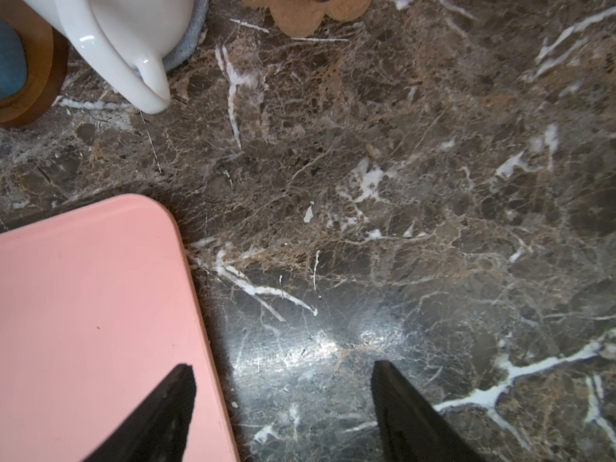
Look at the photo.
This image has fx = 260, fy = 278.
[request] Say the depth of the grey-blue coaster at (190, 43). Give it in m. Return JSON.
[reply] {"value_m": 0.177}
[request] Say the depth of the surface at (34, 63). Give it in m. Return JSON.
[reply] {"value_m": 0.176}
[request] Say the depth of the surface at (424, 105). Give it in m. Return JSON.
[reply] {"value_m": 0.183}
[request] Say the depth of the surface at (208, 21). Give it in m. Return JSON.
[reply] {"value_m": 0.181}
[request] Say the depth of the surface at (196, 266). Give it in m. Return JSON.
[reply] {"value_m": 0.192}
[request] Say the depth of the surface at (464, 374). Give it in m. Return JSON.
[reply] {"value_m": 0.193}
